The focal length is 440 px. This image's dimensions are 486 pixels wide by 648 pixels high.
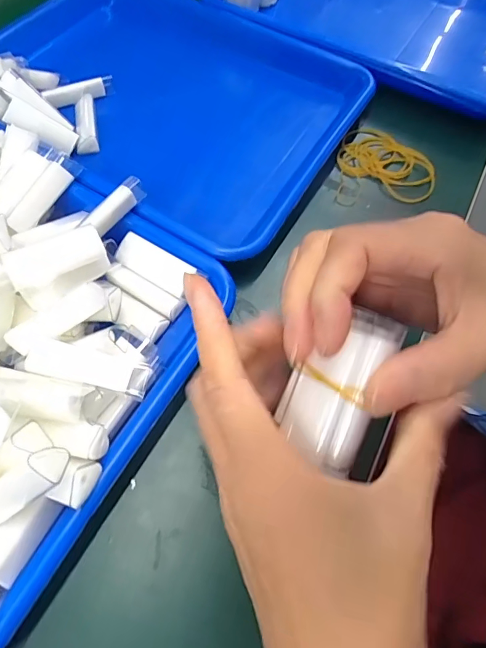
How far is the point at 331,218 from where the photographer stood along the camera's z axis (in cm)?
34.3

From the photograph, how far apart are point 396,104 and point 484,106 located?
7.1 centimetres

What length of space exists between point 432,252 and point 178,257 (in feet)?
0.523

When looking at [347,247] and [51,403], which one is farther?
[51,403]

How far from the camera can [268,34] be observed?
1.278 feet

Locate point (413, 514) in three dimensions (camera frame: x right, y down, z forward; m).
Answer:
(0.061, 0.067, 0.176)

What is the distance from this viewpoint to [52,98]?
0.347 metres

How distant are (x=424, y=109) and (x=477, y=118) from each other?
4.5 centimetres

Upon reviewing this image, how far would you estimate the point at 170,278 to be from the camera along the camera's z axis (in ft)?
0.937

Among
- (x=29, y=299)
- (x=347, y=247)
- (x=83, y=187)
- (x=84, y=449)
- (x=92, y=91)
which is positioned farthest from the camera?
(x=92, y=91)

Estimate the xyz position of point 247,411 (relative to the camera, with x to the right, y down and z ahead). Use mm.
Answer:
(1, 30, 167)

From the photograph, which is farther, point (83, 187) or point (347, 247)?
point (83, 187)

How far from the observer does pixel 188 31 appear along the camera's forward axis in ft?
1.372

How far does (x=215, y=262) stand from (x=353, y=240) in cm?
12.9

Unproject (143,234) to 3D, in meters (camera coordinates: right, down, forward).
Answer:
(-0.069, -0.063, 0.291)

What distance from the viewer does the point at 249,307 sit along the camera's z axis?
0.305 metres

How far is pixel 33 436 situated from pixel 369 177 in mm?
307

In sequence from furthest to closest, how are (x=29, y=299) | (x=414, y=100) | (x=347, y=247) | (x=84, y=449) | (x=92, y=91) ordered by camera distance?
(x=414, y=100)
(x=92, y=91)
(x=29, y=299)
(x=84, y=449)
(x=347, y=247)

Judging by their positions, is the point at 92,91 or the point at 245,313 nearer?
the point at 245,313

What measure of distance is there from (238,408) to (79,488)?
102 mm

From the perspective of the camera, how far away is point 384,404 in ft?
0.595

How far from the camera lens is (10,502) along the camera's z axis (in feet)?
0.699

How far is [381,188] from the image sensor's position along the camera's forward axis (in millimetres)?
358
